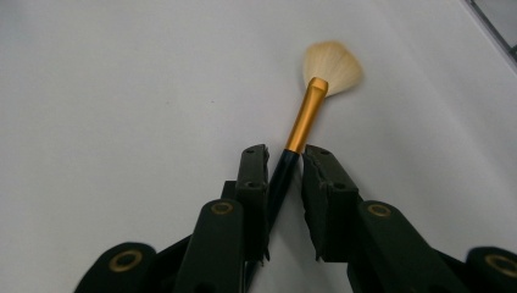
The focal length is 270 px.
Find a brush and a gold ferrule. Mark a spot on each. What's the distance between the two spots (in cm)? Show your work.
Brush: pixel (333, 70), depth ≈ 11.4 cm
Gold ferrule: pixel (318, 86), depth ≈ 11.5 cm
Gap across the image ≈ 0.9 cm
Depth gap = 11.5 − 11.4 = 0.1 cm
Distance = √(gap across the image² + depth gap²) = √(0.9² + 0.1²) = 0.9 cm
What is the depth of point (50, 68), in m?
0.136
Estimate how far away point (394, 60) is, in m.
0.123
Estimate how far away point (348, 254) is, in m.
0.071
